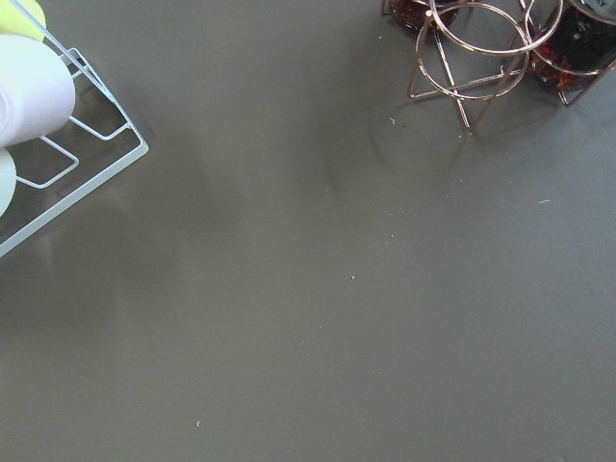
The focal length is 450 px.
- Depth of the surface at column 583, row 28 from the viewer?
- 32.0 cm
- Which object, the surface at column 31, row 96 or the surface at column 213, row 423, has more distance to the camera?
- The surface at column 213, row 423
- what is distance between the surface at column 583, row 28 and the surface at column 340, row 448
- 36.1 cm
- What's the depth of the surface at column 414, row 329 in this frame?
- 36.5 cm
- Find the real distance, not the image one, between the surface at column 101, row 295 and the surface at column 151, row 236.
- 6.7 cm
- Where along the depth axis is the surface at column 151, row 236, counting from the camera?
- 39.8 cm
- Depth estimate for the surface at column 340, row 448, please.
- 35.0 cm
